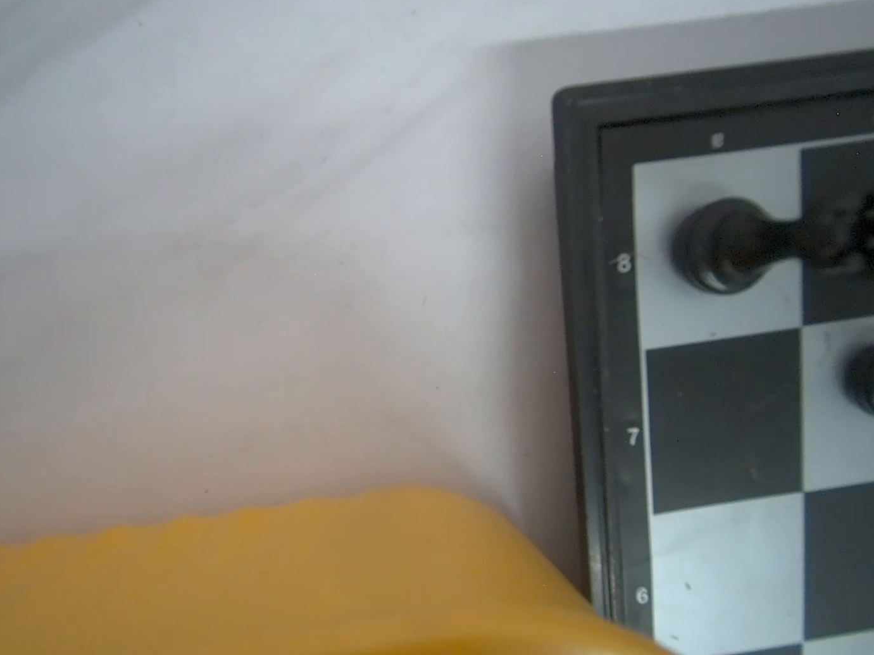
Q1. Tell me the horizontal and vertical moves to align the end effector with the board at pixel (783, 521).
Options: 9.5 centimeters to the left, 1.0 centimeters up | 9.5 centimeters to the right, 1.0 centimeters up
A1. 9.5 centimeters to the right, 1.0 centimeters up

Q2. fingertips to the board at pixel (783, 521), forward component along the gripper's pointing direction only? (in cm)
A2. 0.8 centimeters

